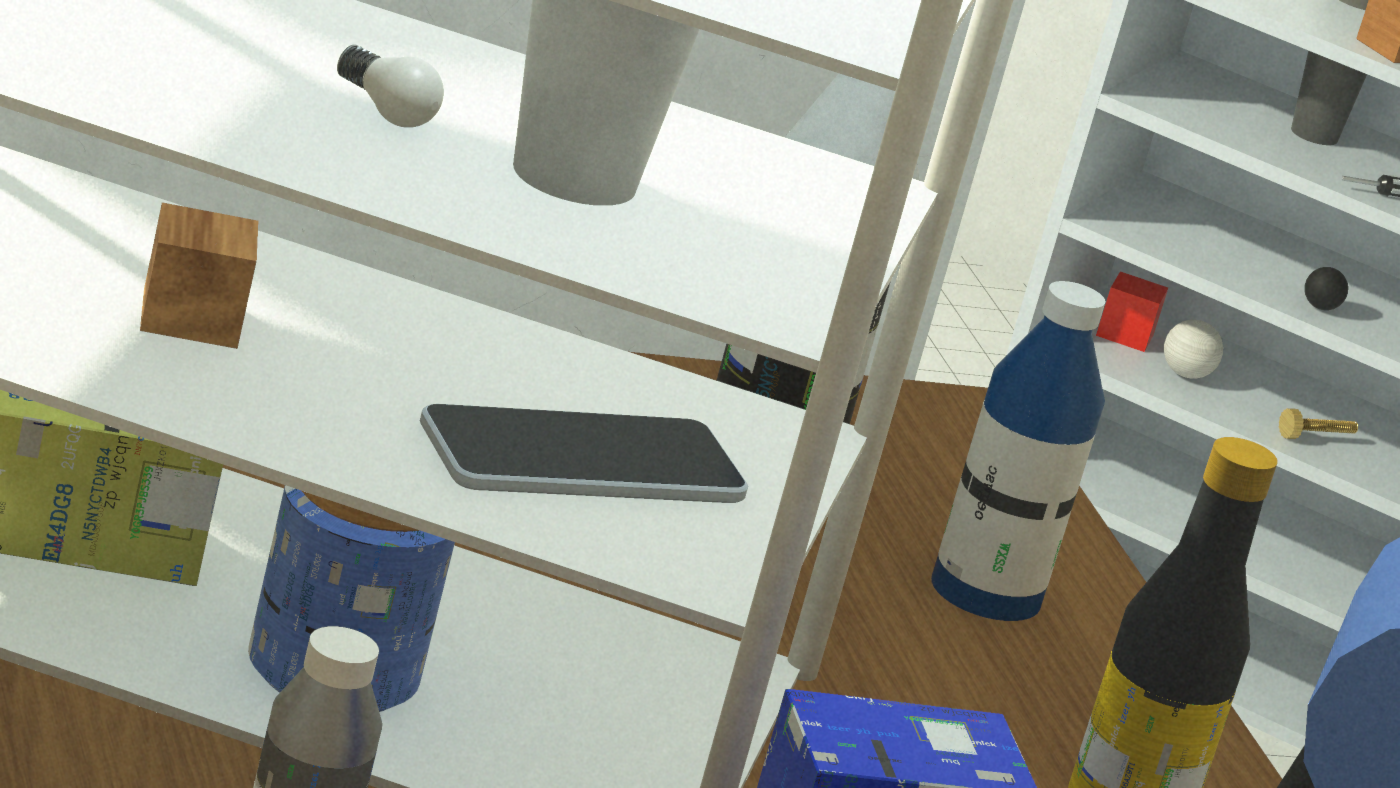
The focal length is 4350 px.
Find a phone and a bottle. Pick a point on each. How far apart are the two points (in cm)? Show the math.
Phone: pixel (582, 454), depth ≈ 200.4 cm
Bottle: pixel (1182, 640), depth ≈ 198.5 cm
Gap in the image plane ≈ 28.7 cm
Depth gap = 200.4 - 198.5 = 1.9 cm
Straight-line distance = sqrt(gap in the image plane^2 + depth gap^2) = sqrt(28.7^2 + 1.9^2) = 28.8 cm
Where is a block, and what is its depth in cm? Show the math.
Pixel: (199, 275)
Opposite edges: (188, 339), (212, 212)
Apparent size = sqrt((212 - 188)^2 + (339 - 212)^2) = 129 px
Physical size ≈ 6.2 cm
Distance from the camera = focal length * physical size / apparent size = 4350 * 6.2 / 129 = 209.1 cm
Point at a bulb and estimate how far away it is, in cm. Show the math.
Pixel: (395, 85)
Opposite edges: (373, 100), (413, 57)
Apparent size = sqrt((413 - 373)^2 + (100 - 57)^2) = 59 px
Physical size ≈ 2.7 cm
Distance from the camera = focal length * physical size / apparent size = 4350 * 2.7 / 59 = 199.1 cm
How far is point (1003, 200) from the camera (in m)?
5.030
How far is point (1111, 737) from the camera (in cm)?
201.5
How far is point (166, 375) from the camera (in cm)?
199.3
